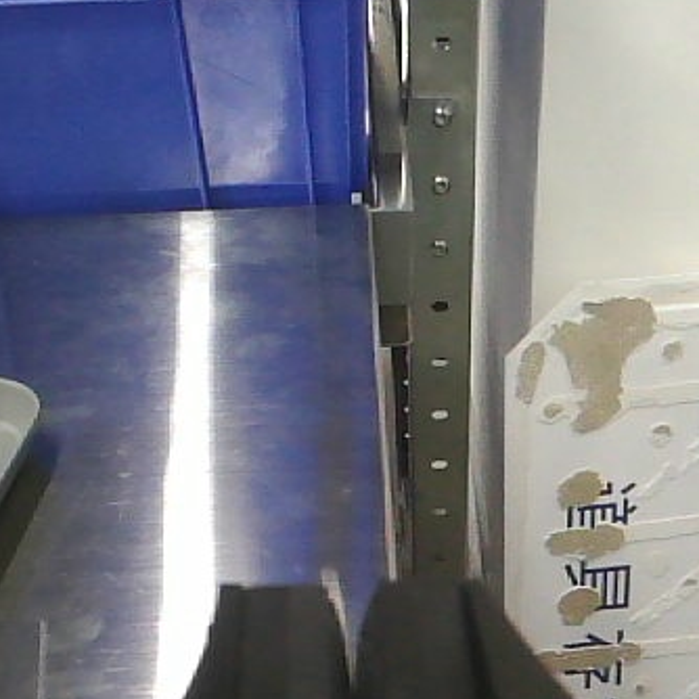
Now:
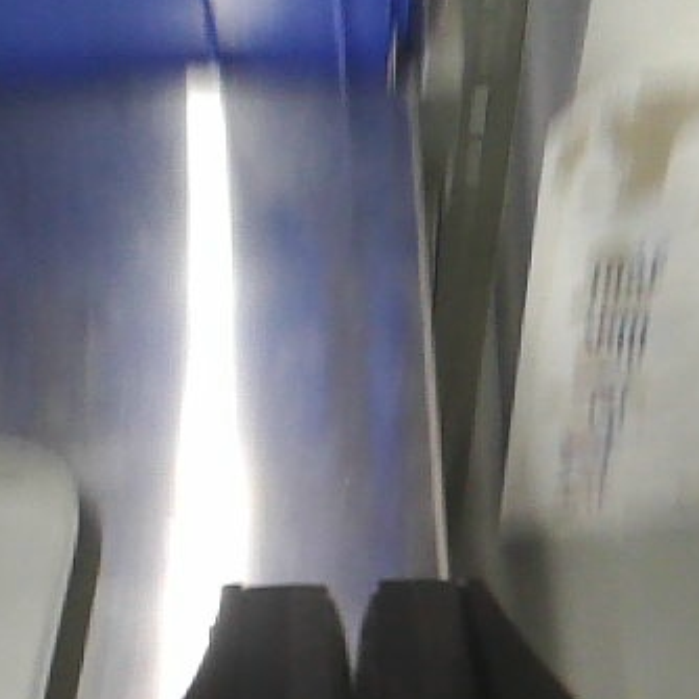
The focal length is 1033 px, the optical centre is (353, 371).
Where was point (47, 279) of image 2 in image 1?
[35, 308]
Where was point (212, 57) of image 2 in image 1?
[200, 196]
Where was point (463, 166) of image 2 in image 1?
[429, 364]
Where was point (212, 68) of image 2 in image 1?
[199, 206]
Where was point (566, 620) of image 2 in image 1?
out of view
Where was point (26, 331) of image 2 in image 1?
[10, 335]
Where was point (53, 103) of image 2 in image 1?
[61, 222]
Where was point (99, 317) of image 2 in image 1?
[78, 327]
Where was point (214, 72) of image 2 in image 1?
[201, 209]
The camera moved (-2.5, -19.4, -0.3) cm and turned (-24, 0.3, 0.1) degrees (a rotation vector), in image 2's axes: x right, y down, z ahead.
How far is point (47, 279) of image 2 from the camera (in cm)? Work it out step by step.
In image 1: (35, 308)
Lens distortion: small
With the camera's turn undone = (35, 308) rotated by (24, -0.3, -0.1) degrees = (-12, -166)
Disparity in y = -166 - 279 = -445 px
Pixels from centre = -166 - 371 = -537 px
Depth = (focal length * move down - pixels from centre * move ahead) / disparity = (1033 * (-19.4) - (-537) * (-0.3)) / (-445) = (-20040.2 - 161.1) / (-445) = -20201.3 / (-445) = 45.4 cm
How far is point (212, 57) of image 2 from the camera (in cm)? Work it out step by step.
In image 1: (200, 196)
Lens distortion: small
With the camera's turn undone = (200, 196) rotated by (24, -0.3, -0.1) degrees = (165, -316)
Disparity in y = -316 - 57 = -373 px
Pixels from centre = -316 - 371 = -687 px
Depth = (focal length * move down - pixels from centre * move ahead) / disparity = (1033 * (-19.4) - (-687) * (-0.3)) / (-373) = (-20040.2 - 206.1) / (-373) = -20246.3 / (-373) = 54.3 cm
